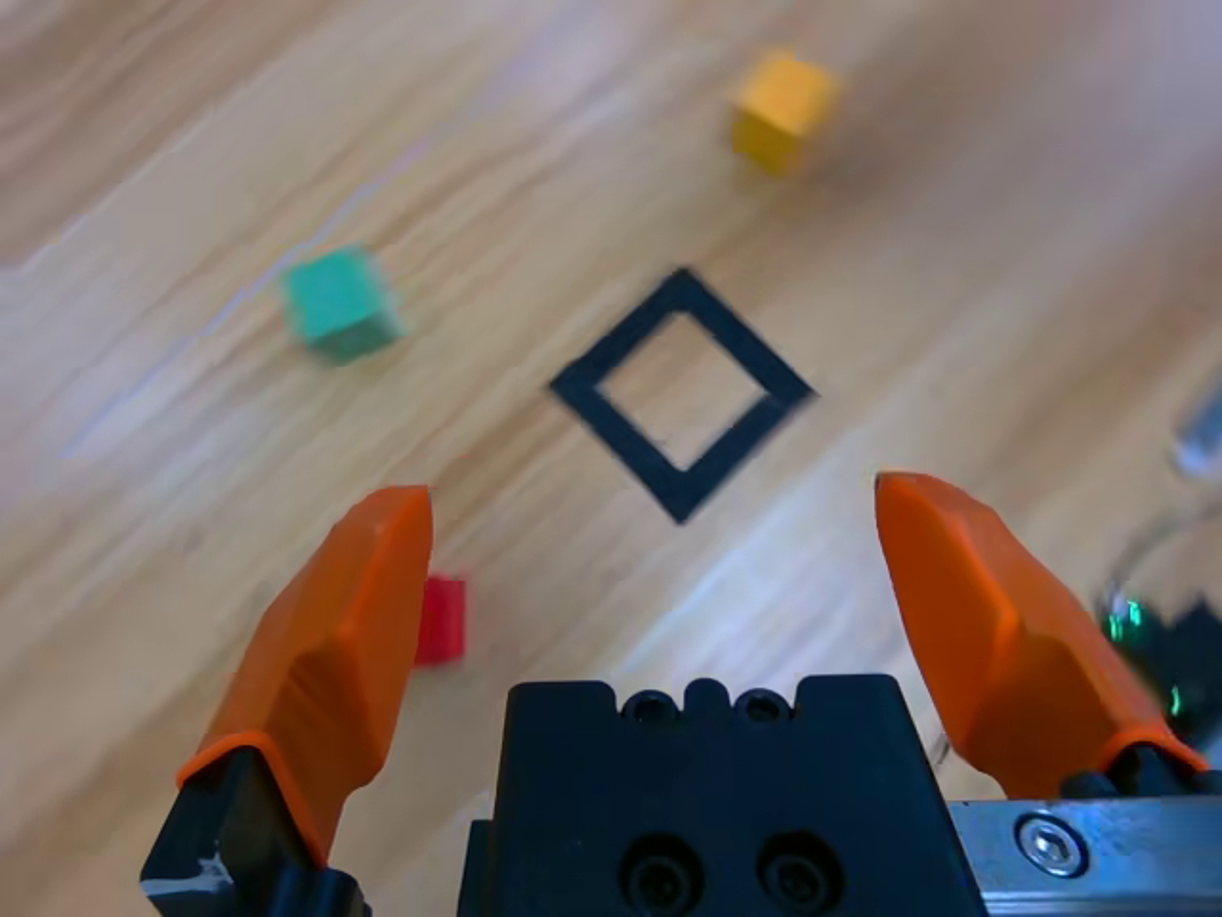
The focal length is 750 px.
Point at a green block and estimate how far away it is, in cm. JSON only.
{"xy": [340, 306], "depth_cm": 36.7}
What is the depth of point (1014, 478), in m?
0.386
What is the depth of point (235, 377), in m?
0.404
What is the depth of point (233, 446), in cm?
39.8
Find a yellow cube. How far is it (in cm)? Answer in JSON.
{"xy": [787, 100], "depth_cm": 38.6}
